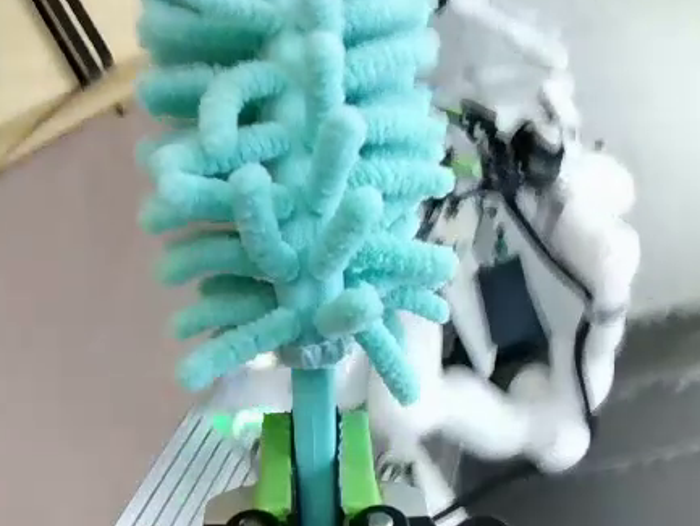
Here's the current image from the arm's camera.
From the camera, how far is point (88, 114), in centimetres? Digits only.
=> 57.2
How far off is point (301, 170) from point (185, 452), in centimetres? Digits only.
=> 92.1
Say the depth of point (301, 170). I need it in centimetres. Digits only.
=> 10.7
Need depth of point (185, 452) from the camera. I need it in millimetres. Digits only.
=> 923
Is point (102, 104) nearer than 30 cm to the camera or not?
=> nope
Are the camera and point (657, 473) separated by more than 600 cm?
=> nope
